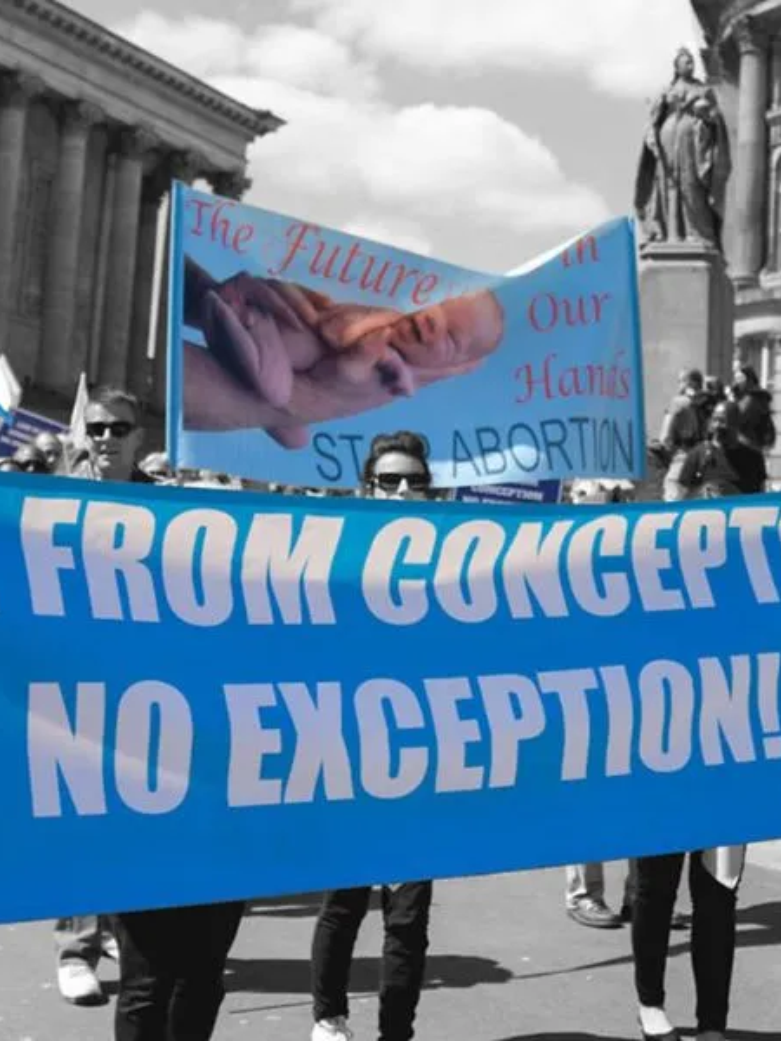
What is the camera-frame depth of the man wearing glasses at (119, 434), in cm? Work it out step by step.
Opposite edges: (107, 388), (118, 480)
Actual size across the line of sight ≈ 35.4 cm
Size in the image = √((118 - 107)² + (480 - 388)²) = 93 px
Focal length ≈ 1550 px
Distance from the camera = focal length · actual size / size in the image = 1550 · 35.4 / 93 = 590.0 cm
